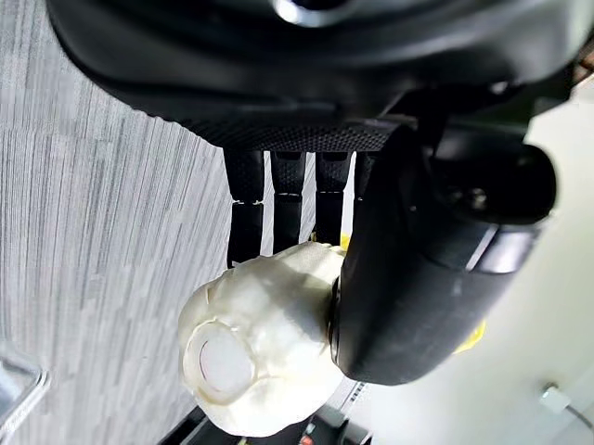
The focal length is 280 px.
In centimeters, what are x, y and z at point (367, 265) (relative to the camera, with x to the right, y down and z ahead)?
(1.3, 0.7, 6.4)

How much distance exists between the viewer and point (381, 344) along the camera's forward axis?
0.071 metres

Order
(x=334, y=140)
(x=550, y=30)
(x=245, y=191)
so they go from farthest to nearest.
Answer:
(x=245, y=191)
(x=334, y=140)
(x=550, y=30)

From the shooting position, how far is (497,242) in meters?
0.048

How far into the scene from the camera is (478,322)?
0.207 ft

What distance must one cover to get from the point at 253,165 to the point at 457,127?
0.100 m

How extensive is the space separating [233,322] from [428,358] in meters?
0.054

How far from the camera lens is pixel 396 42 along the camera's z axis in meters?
0.040

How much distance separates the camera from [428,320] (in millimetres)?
61

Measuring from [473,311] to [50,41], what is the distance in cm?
87.4

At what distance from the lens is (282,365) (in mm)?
79

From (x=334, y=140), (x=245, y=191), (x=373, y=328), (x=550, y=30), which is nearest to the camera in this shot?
(x=550, y=30)

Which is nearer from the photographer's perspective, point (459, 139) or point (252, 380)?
point (459, 139)

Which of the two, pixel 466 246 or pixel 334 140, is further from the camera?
pixel 334 140

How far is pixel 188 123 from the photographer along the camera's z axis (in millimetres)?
80

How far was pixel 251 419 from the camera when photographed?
0.266 feet

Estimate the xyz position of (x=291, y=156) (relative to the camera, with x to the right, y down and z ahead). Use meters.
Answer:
(-0.010, -0.040, 0.146)

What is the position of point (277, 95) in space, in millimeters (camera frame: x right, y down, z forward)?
(-6, -24, 50)

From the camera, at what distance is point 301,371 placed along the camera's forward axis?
0.265 feet

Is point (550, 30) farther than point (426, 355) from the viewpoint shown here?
No

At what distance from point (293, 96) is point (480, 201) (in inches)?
1.44

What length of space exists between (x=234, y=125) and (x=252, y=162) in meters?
0.047
